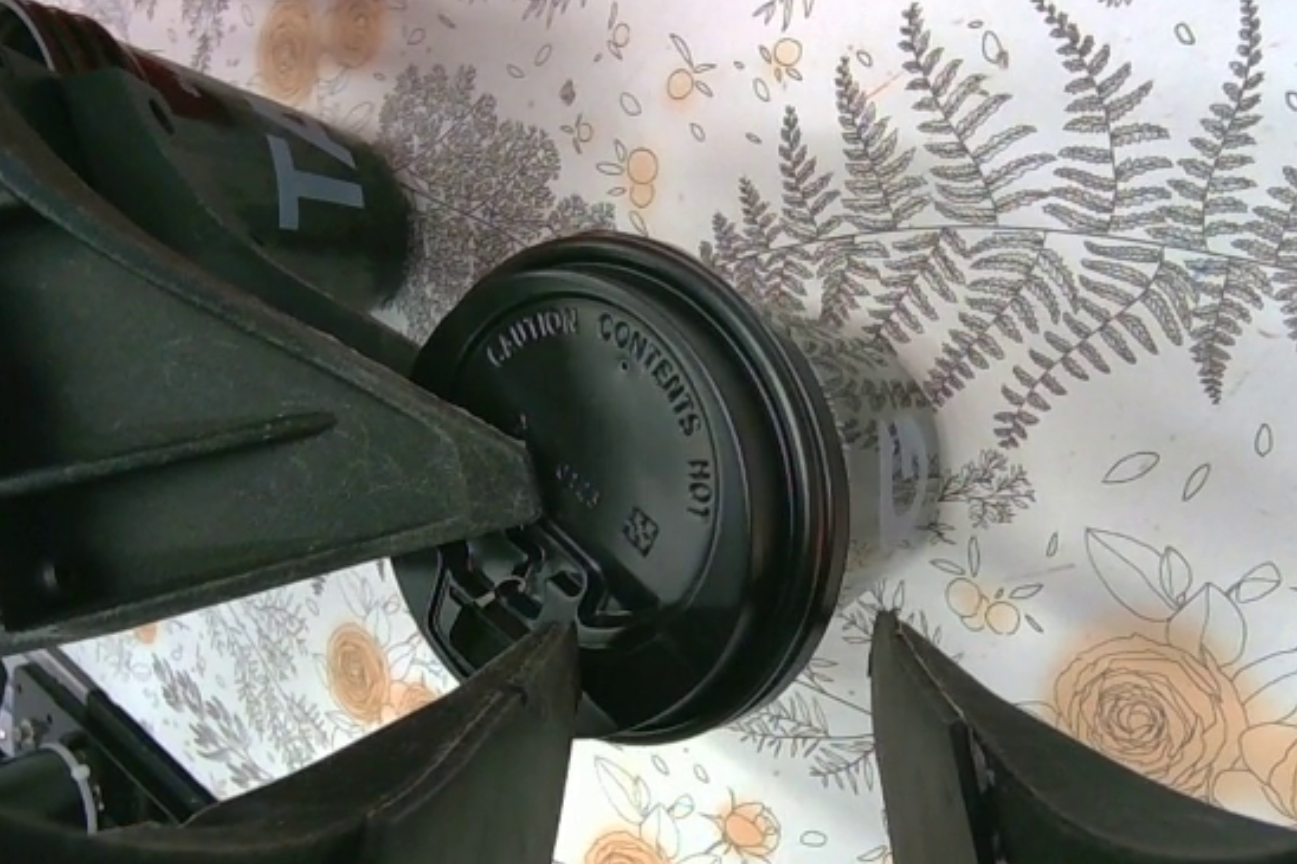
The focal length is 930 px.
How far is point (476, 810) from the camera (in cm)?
8.9
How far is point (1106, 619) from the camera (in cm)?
21.0
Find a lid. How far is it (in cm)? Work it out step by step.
Pixel: (675, 427)
Endpoints: (603, 736), (651, 246)
Span in the image = sqrt((651 - 603)**2 + (736 - 246)**2) = 492 px
Physical span ~ 8.2 cm
Distance from the camera = focal length * physical span / span in the image = 930 * 8.2 / 492 = 15.5 cm
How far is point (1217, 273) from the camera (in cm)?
19.0
